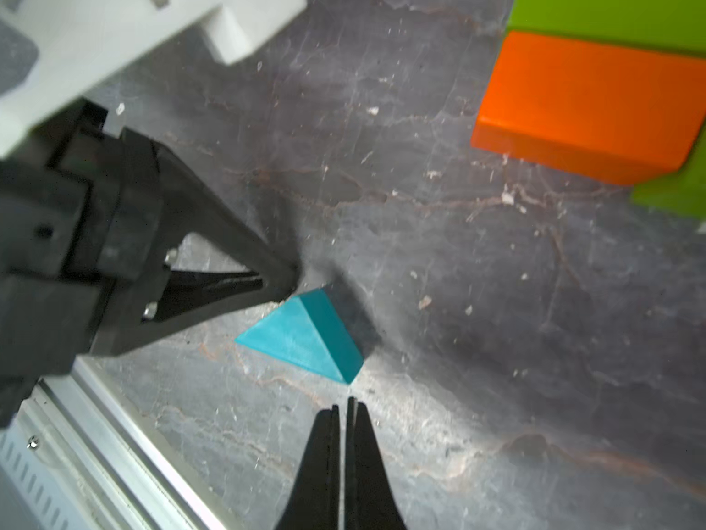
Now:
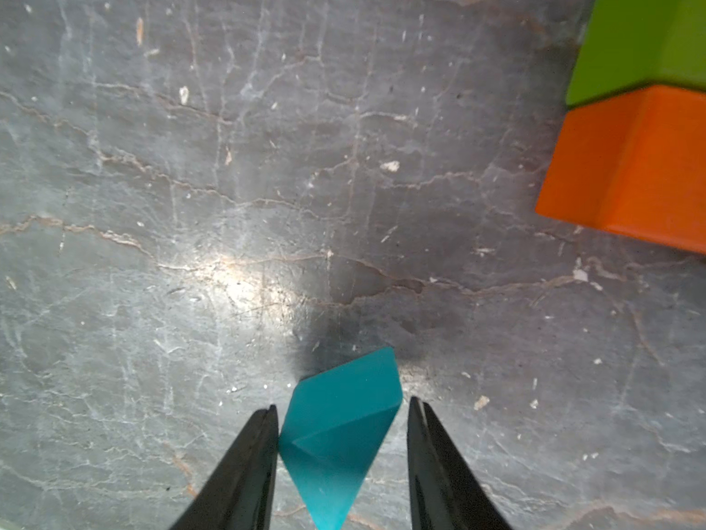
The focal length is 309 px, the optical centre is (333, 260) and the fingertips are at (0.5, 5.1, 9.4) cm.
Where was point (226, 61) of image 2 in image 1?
[286, 47]
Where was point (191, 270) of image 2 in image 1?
[240, 174]
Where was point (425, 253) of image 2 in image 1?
[390, 172]
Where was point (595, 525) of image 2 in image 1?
[527, 454]
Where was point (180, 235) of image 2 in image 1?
[238, 150]
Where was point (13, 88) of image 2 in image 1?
[175, 61]
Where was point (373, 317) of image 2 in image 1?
[349, 219]
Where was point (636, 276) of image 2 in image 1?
[555, 203]
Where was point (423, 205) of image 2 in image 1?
[392, 138]
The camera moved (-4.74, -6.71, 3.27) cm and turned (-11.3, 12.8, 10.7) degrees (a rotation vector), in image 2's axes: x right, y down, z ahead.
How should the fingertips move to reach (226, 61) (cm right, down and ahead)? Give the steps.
In image 1: (286, 47)
Lens distortion: small, but non-square pixels can throw off triangulation
Depth by eye: about 9.9 cm
Right of the camera: about -3.4 cm
Down from the camera: about -5.9 cm
Offset = (right, down, depth) - fingertips = (-3.4, -5.9, 9.9) - (0.5, 5.1, 9.4) = (-3.9, -11.0, 0.5) cm
Is that point where the fingertips would close? no
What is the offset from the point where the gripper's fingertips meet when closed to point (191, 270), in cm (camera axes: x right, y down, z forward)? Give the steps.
In image 1: (240, 174)
Lens distortion: small
Corrected for the turn = (240, 174) rotated by (11.3, -12.8, -10.7) degrees = (122, 120)
Parallax in y = 120 - 270 = -150 px
Pixels from centre = 120 - 260 = -140 px
Depth = (focal length * move down - pixels from centre * move ahead) / parallax = (309 * (-6.71) - (-140) * 3.27) / (-150) = (-2073.39 - (-457.8)) / (-150) = -1615.59 / (-150) = 10.8 cm
Right of the camera = (x - centre x) * depth / focal length = (191 - 333) * 10.8 / 309 = -5.0 cm
Down from the camera = (y - centre y) * depth / focal length = (270 - 260) * 10.8 / 309 = 0.3 cm
Offset = (right, down, depth) - fingertips = (-5.0, 0.3, 10.8) - (0.5, 5.1, 9.4) = (-5.5, -4.8, 1.4) cm
Is that point where the fingertips would close? no
